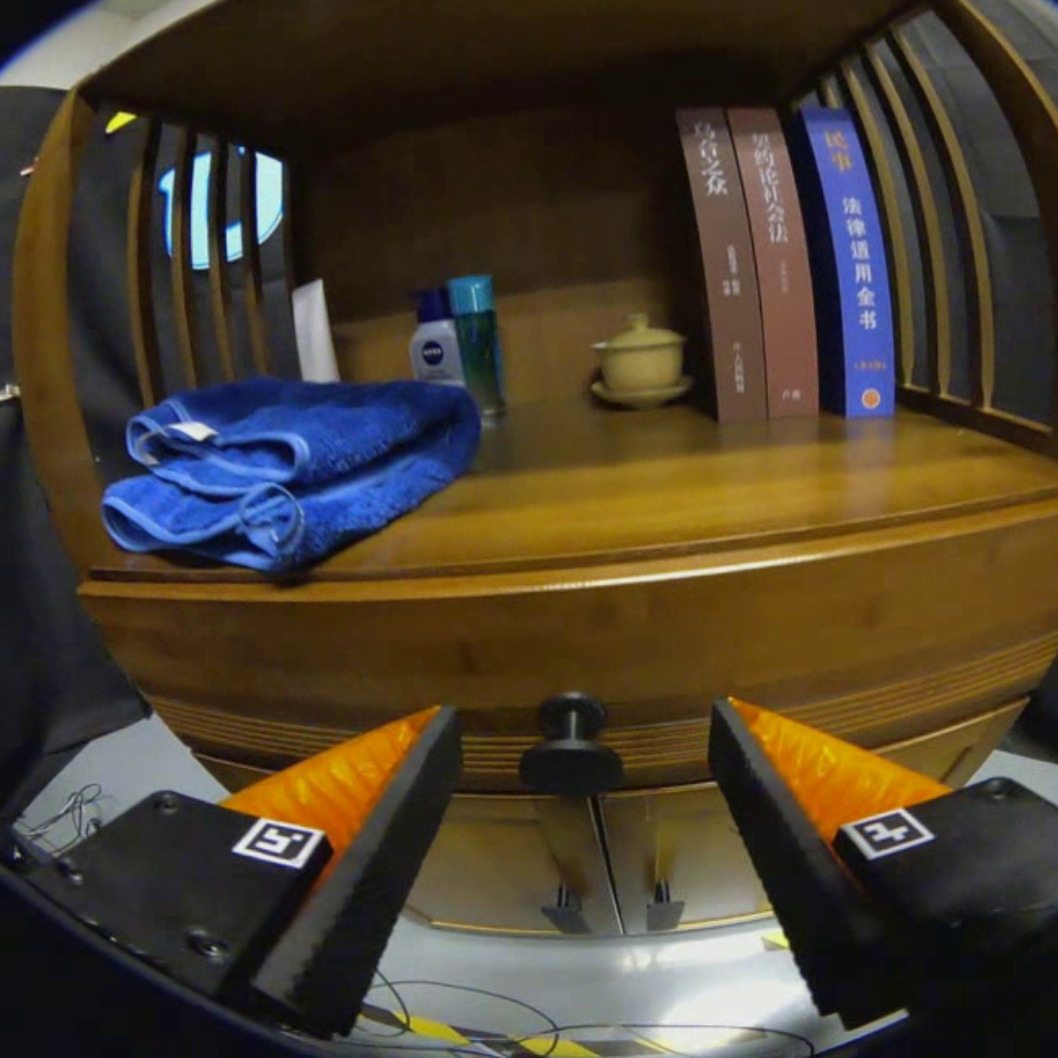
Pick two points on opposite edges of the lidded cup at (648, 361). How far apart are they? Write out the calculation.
Real span ≈ 6.7 cm
Opposite edges: (597, 361), (682, 361)
Span in pixels = 682 − 597 = 85 px
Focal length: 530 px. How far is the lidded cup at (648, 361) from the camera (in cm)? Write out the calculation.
Distance from the camera = focal length × real span ÷ span in pixels = 530 × 6.7 ÷ 85 = 41.8 cm
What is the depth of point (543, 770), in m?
0.166
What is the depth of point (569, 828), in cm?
23.2
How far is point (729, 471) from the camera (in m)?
0.250
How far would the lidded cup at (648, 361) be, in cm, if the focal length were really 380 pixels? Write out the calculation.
Distance from the camera = focal length × real span ÷ span in pixels = 380 × 6.7 ÷ 85 = 30.0 cm
